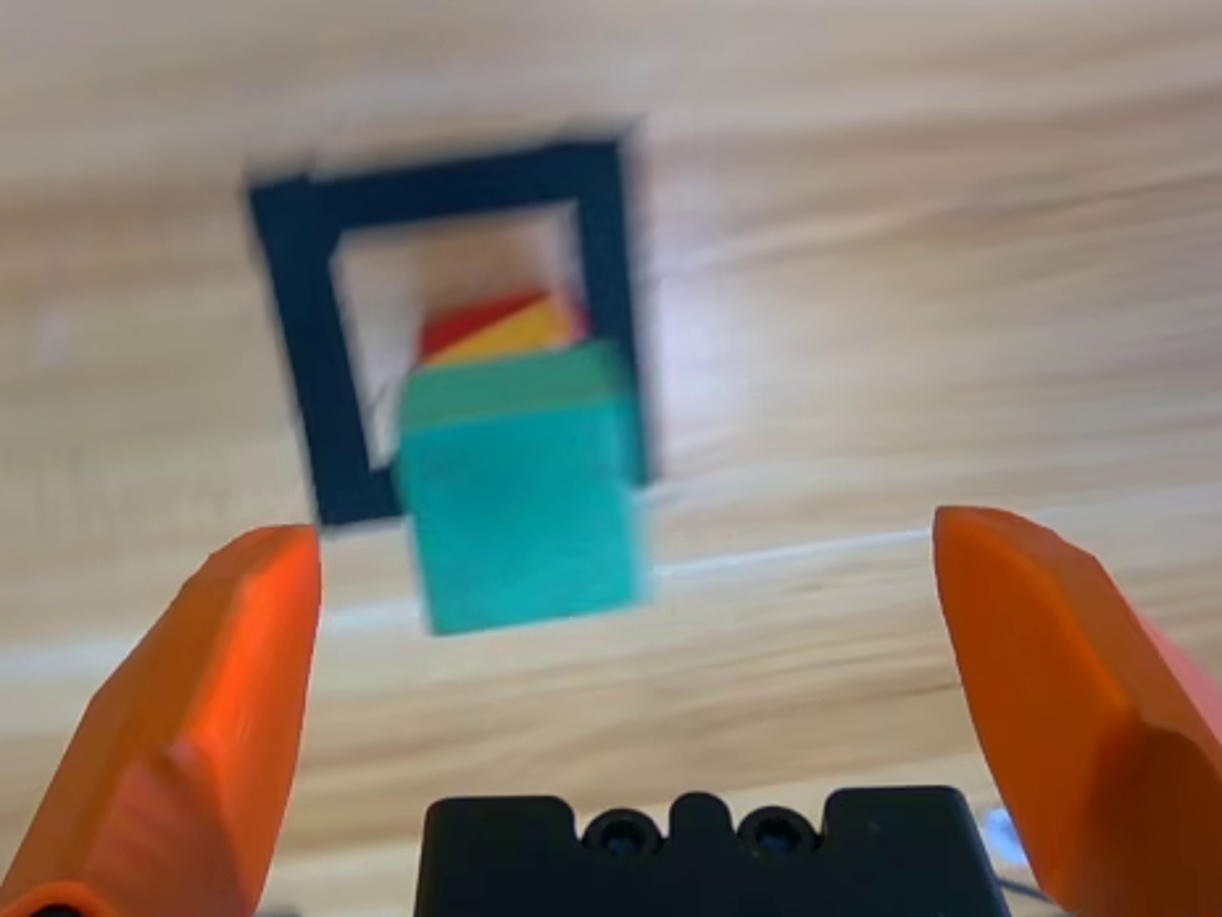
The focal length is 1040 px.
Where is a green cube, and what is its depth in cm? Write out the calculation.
Pixel: (520, 449)
Opposite edges: (502, 359), (544, 617)
Size in pixels = √((544 − 502)² + (617 − 359)²) = 261 px
Actual size ≈ 4.9 cm
Distance from the camera = focal length × actual size / size in pixels = 1040 × 4.9 / 261 = 19.5 cm
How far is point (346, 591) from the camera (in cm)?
32.0
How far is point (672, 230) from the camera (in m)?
0.288
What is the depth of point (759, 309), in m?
0.299
